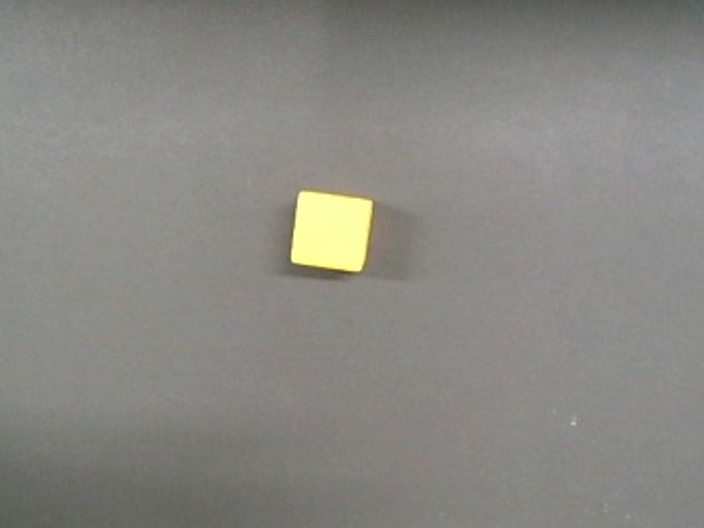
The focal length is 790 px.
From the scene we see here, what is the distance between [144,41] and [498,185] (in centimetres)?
28.4

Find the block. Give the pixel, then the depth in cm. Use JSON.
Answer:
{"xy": [330, 231], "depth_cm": 54.6}

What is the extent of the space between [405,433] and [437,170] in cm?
20.2

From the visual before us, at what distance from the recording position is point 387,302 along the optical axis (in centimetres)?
59.3

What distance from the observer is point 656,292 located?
1.903 ft

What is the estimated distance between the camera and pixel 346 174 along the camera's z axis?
0.589m

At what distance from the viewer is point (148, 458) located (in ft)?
2.009

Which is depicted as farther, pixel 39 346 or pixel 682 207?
pixel 39 346

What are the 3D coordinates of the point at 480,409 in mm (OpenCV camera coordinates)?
(98, 112, 594)

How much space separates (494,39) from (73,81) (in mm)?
315

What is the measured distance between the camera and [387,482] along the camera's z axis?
0.602 meters

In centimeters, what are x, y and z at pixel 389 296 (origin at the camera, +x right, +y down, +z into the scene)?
(2.8, 2.5, 59.3)

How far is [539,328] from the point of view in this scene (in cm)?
58.7

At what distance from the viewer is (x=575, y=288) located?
0.584m

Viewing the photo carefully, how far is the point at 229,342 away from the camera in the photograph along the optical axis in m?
0.602

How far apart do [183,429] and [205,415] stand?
0.070ft
